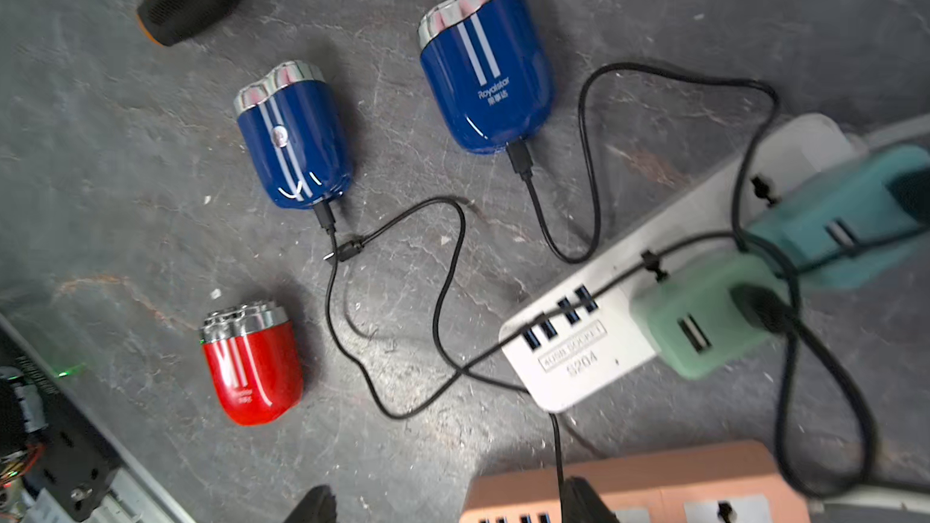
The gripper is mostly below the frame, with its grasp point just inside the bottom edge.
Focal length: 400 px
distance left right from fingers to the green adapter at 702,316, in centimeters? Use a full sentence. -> Lining my fingers up with the green adapter at 702,316 takes a sideways move of 8 cm right.
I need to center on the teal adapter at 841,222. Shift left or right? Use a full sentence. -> Measured against the claw, the teal adapter at 841,222 lies right.
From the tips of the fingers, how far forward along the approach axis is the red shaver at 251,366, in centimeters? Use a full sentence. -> To be level with the red shaver at 251,366, the gripper must still advance 13 cm.
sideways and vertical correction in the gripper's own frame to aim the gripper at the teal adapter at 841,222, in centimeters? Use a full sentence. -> In gripper coordinates, pointing the fingers straight at the teal adapter at 841,222 calls for a shift of 12 cm right and 5 cm up.
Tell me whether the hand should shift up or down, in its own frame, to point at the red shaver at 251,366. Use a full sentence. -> In the gripper's frame, pointing straight at the red shaver at 251,366 requires the gripper to move down.
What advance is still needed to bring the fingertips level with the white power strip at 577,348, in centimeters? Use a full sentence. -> The white power strip at 577,348 lies ahead of the gripper tips, along the gripper axis, by 10 cm.
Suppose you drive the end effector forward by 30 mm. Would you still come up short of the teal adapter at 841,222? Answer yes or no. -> yes
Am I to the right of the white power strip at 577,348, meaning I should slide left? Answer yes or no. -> no
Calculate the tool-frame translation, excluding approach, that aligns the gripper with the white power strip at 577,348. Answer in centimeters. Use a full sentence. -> The in-plane displacement from the gripper axis to the white power strip at 577,348 amounts to 6 cm right and 2 cm down.
